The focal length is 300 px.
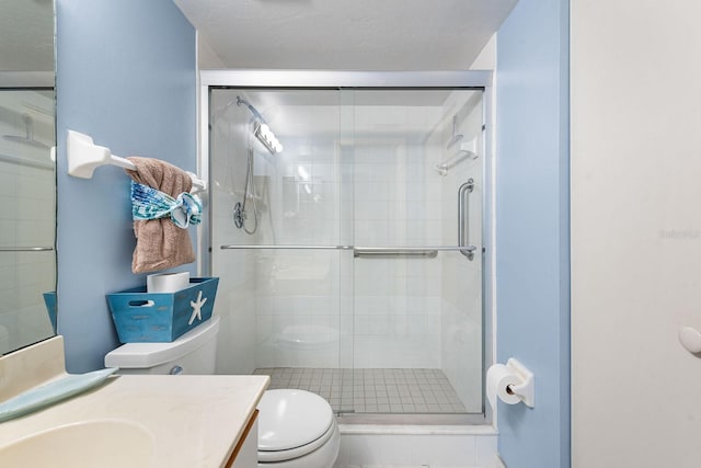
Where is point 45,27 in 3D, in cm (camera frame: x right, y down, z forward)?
(-81, -55, 79)

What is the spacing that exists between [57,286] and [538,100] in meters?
1.71

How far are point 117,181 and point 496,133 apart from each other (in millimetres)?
1669

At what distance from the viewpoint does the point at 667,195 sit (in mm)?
705

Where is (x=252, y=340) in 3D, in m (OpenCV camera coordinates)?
(-0.60, 0.65, 1.83)

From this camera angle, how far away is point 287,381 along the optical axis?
1757mm

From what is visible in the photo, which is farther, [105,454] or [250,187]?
[250,187]

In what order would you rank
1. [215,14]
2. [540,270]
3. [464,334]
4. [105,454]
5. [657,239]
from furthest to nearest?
1. [464,334]
2. [215,14]
3. [540,270]
4. [657,239]
5. [105,454]

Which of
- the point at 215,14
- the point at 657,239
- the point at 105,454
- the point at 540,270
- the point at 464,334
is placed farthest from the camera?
the point at 464,334

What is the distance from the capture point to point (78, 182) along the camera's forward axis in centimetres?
88

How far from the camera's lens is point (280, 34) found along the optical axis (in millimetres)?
1558

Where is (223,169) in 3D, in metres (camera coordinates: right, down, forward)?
(-0.73, -0.37, 1.71)

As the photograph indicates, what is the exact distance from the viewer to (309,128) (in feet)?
5.87

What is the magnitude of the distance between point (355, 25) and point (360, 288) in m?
1.40

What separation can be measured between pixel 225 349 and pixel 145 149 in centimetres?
113

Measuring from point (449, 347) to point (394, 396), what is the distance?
17.2 inches

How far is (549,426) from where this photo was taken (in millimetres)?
1080

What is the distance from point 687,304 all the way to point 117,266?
1.61 m

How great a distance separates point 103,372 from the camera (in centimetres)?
73

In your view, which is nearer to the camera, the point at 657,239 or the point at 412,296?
the point at 657,239

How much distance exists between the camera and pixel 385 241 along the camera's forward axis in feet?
5.87

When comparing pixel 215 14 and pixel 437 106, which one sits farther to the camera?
pixel 437 106

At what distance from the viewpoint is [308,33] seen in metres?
1.55
